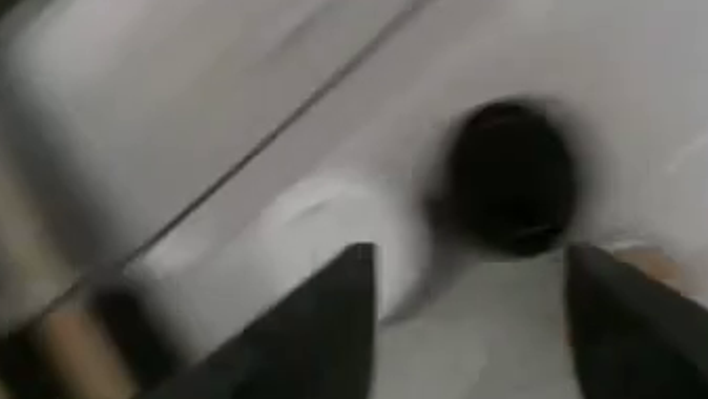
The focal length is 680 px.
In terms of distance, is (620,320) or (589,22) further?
(589,22)

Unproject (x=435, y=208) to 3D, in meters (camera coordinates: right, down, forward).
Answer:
(0.036, 0.004, 0.292)

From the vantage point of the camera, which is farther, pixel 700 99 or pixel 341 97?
pixel 341 97

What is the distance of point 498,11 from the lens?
28.8 centimetres

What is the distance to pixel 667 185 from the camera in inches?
10.54

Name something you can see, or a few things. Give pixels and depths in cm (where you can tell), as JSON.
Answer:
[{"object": "dark-capped jar", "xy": [511, 175]}, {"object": "blurred white cap", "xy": [324, 229], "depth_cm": 30.5}]

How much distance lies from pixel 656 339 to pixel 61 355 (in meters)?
0.32

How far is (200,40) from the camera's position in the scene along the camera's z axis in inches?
12.80

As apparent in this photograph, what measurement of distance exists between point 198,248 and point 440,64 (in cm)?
13.8

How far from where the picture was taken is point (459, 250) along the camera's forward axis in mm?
289

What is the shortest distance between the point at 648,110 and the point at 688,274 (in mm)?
69

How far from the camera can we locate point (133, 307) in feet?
1.07

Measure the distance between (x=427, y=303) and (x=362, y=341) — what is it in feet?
0.68

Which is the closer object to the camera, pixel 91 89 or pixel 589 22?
pixel 589 22

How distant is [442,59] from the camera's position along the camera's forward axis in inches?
11.58

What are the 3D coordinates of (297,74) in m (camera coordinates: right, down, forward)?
(-0.025, -0.057, 0.312)

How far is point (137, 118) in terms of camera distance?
0.33 metres

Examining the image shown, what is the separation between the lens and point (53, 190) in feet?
1.12
